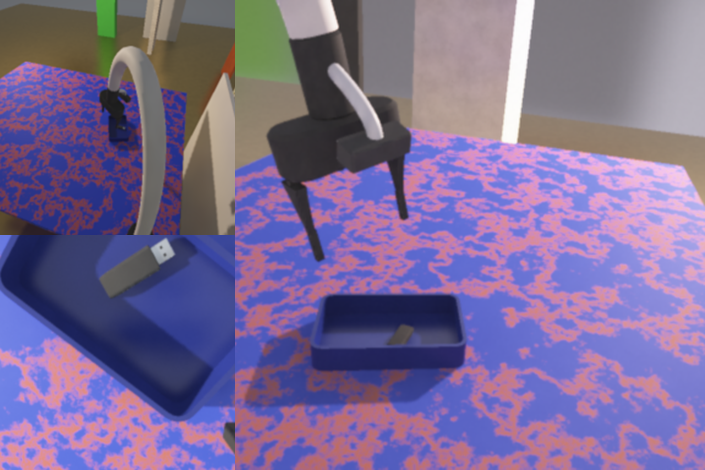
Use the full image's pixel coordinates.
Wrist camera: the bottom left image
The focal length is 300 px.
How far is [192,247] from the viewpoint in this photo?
206mm

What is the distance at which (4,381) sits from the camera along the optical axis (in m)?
0.253

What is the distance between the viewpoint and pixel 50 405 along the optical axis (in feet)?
0.822

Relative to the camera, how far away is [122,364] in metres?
0.229

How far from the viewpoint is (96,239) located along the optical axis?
0.215 m

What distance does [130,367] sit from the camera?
0.229m

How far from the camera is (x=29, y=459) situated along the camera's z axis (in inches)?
10.44
